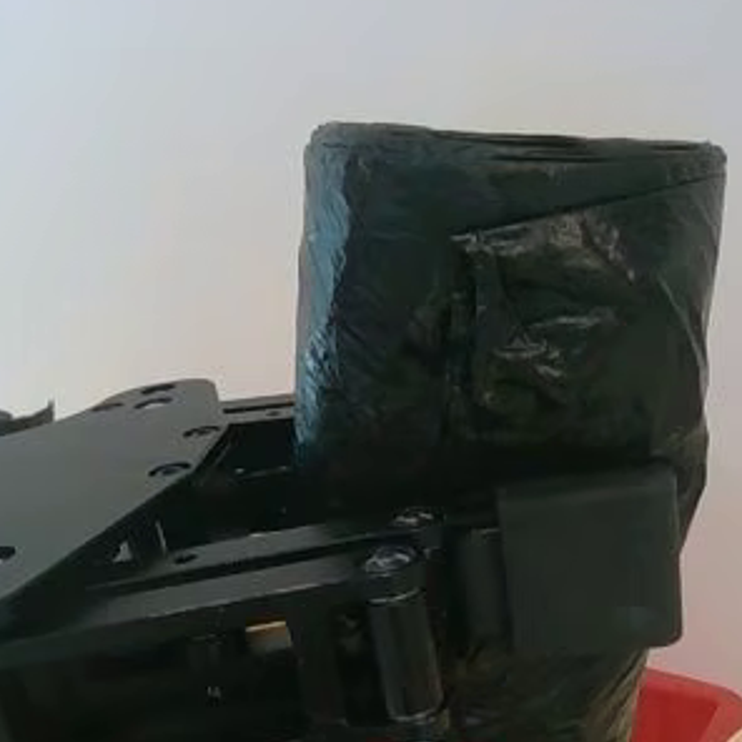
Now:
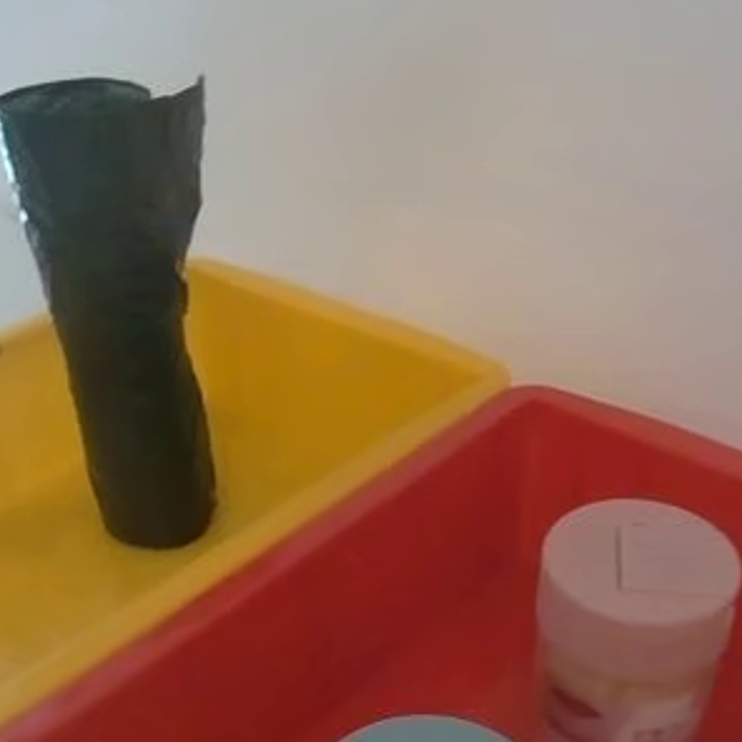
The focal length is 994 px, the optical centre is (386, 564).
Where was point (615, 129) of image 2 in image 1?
hidden
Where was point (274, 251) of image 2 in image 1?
hidden
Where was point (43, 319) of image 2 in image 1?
out of view
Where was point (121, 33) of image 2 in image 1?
out of view
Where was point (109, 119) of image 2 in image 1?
out of view
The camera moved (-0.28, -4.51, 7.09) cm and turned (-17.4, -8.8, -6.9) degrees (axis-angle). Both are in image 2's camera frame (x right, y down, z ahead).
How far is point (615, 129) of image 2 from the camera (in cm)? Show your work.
Same point in image 1: hidden, so can't triangulate
Estimated depth ~ 35.5 cm
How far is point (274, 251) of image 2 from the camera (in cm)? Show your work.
Same point in image 1: hidden, so can't triangulate
Estimated depth ~ 49.9 cm
